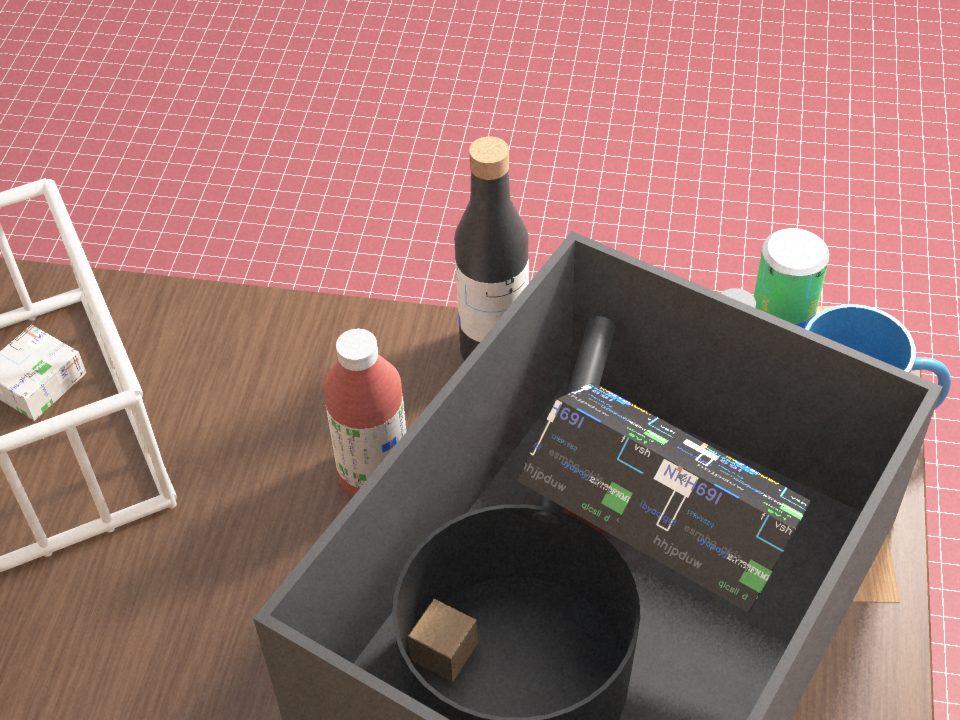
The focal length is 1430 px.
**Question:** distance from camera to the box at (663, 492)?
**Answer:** Around 93.4 cm.

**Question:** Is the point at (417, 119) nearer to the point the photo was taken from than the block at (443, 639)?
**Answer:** No.

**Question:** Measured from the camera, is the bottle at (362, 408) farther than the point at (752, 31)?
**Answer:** No.

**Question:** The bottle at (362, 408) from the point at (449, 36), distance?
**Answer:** Around 161.1 cm.

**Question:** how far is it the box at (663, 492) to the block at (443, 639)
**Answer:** Around 20.8 cm.

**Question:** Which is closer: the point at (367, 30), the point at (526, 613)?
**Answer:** The point at (526, 613).

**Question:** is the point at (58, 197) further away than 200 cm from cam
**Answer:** No.

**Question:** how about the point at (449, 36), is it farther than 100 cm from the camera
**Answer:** Yes.

